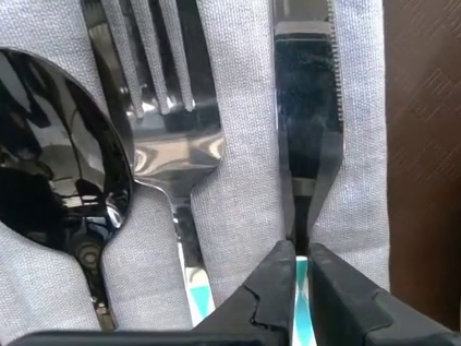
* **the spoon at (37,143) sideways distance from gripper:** 0.064 meters to the left
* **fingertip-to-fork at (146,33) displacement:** 0.040 meters to the left, 0.064 meters up and 0.006 meters back
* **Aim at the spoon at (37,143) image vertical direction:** up
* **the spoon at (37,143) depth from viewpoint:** 0.081 meters
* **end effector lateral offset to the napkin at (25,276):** 0.078 meters to the left
